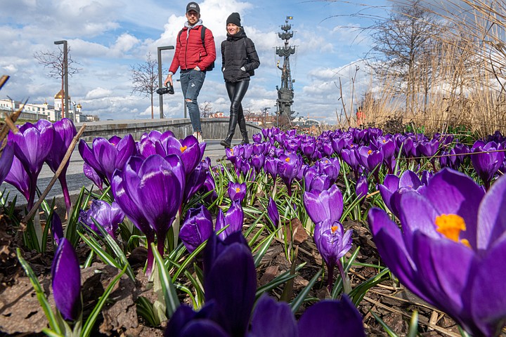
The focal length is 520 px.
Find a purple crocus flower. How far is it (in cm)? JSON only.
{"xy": [150, 195], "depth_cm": 41.4}
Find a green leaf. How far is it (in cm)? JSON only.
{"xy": [39, 294], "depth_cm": 39.1}
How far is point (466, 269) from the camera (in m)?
0.36
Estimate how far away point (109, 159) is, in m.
0.47
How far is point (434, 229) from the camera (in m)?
0.38
